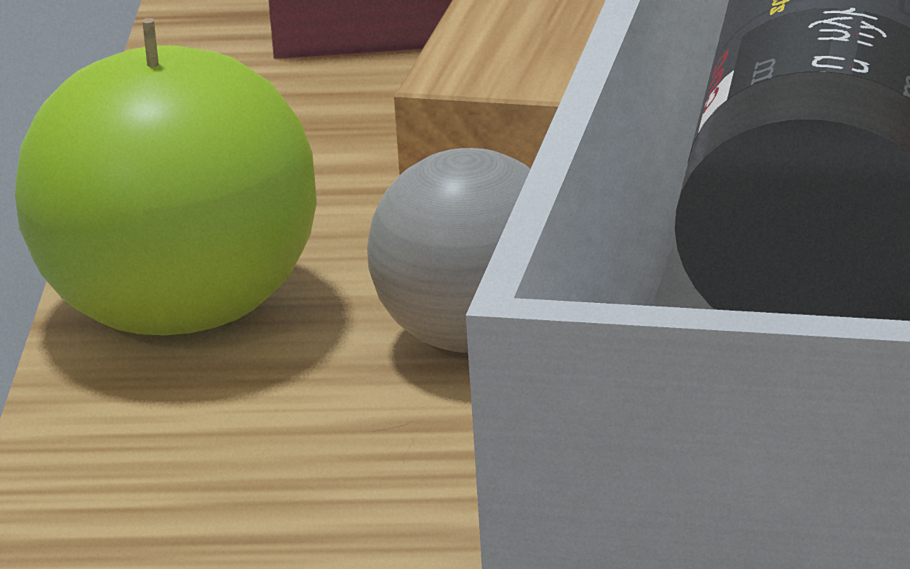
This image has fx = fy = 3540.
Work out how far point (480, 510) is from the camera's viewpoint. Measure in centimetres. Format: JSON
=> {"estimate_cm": 62.6}
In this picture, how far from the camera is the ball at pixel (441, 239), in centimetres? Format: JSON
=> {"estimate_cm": 72.2}
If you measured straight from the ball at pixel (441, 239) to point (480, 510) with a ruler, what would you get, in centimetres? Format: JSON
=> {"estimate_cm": 10.8}
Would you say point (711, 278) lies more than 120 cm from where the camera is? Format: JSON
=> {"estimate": false}
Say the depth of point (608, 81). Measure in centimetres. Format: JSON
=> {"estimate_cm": 69.0}
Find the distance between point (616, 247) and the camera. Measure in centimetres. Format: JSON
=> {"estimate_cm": 70.9}
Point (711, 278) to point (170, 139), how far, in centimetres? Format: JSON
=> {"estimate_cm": 14.6}
